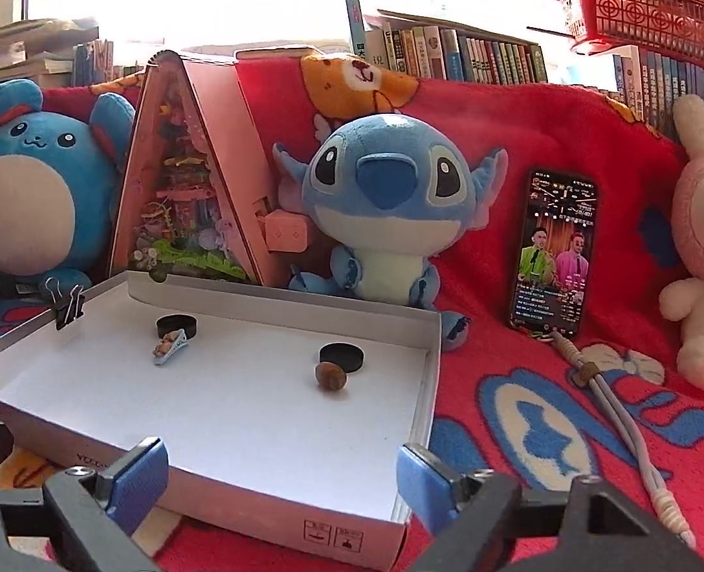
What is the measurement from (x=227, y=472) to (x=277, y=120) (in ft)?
1.20

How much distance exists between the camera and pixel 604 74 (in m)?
0.45

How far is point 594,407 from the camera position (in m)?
0.33

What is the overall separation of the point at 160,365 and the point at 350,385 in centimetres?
14.2

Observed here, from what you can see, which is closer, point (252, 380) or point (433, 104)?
point (252, 380)

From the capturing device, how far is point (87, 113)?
44.3cm

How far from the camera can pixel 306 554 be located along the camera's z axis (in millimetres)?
198

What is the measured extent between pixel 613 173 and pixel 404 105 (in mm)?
228

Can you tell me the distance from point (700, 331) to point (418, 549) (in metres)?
0.35

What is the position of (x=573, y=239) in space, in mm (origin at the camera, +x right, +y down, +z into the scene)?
(223, -49, 447)

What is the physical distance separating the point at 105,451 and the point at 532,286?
400 millimetres

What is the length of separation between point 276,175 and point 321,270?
0.381 ft

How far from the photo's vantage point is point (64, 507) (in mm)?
65

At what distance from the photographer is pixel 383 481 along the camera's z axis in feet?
0.81

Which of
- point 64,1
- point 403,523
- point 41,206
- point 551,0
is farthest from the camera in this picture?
point 64,1

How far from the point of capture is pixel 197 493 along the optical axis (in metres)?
0.20

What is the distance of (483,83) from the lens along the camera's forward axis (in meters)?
0.48

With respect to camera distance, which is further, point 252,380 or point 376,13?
point 376,13

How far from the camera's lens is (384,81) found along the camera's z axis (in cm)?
47.3

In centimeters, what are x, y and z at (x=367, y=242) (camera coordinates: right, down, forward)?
(1.3, -3.6, 39.6)

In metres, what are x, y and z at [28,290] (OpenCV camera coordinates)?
(-0.346, -0.002, 0.438)

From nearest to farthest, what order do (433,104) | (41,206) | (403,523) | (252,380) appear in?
1. (403,523)
2. (252,380)
3. (41,206)
4. (433,104)

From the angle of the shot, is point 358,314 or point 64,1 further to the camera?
point 64,1
